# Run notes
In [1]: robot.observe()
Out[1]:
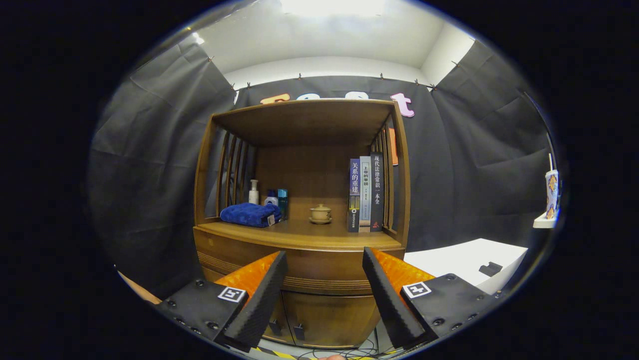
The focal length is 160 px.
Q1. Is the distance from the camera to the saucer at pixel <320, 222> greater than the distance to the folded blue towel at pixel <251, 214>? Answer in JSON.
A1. {"result": true}

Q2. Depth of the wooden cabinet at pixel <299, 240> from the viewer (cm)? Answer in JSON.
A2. {"result_cm": 37.1}

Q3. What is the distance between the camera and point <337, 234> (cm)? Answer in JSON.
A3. {"result_cm": 44.3}

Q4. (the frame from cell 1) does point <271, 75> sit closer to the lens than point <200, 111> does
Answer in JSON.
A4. {"result": false}

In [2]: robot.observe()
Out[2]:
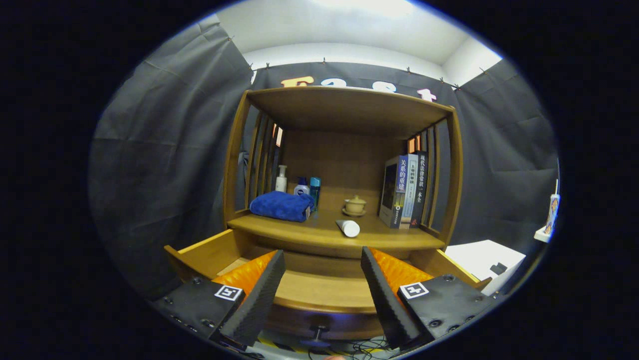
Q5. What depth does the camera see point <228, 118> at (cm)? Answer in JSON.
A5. {"result_cm": 93.3}

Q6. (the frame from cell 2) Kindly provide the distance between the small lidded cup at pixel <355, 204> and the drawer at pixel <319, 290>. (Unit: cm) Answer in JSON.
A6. {"result_cm": 37.2}

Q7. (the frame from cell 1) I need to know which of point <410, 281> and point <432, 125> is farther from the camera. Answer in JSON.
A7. {"result": "point <432, 125>"}

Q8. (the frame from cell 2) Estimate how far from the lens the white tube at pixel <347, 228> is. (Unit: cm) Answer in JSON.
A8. {"result_cm": 35.5}

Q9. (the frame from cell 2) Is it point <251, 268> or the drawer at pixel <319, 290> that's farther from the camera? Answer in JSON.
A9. {"result": "drawer at pixel <319, 290>"}

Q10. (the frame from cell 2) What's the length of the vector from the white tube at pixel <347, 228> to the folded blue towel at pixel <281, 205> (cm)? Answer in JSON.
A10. {"result_cm": 20.3}

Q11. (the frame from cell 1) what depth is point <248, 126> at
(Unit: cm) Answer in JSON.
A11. {"result_cm": 52.8}

